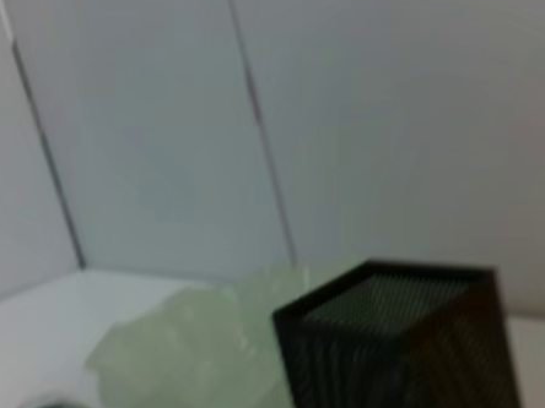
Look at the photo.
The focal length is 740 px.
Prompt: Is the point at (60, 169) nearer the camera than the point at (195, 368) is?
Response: no

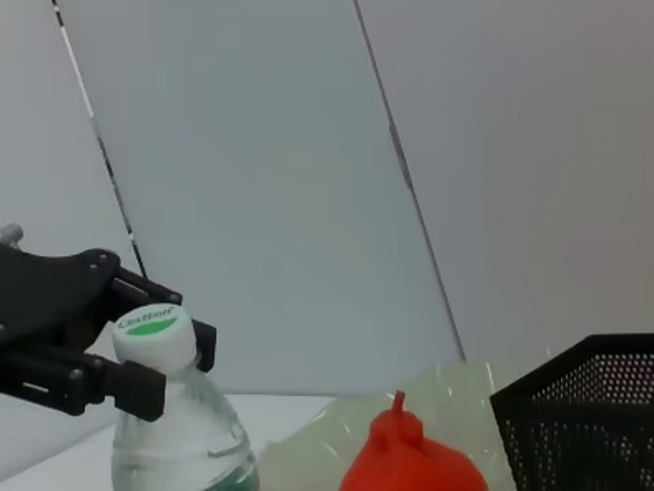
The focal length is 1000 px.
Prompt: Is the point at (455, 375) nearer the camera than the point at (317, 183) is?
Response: yes

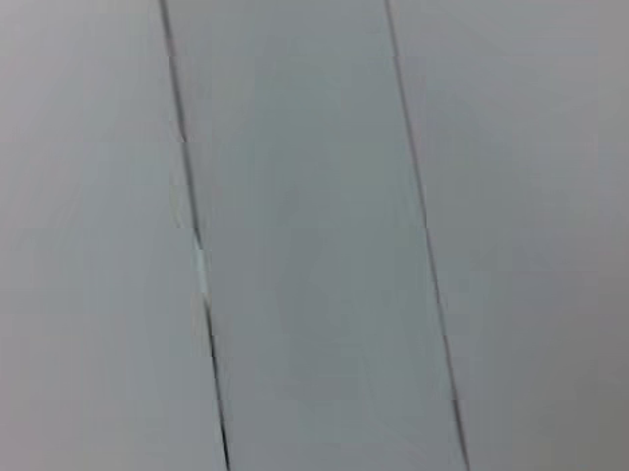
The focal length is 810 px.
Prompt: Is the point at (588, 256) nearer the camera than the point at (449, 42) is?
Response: yes

